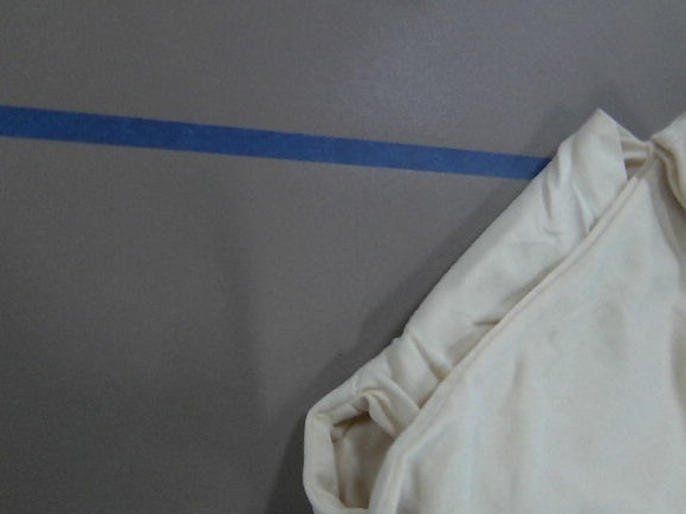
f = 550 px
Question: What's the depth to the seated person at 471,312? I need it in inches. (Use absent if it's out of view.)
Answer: absent

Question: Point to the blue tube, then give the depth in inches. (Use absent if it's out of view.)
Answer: absent

Question: Find the bunched cloth there and give the pixel. (Use absent if it's out of view.)
Answer: 368,433

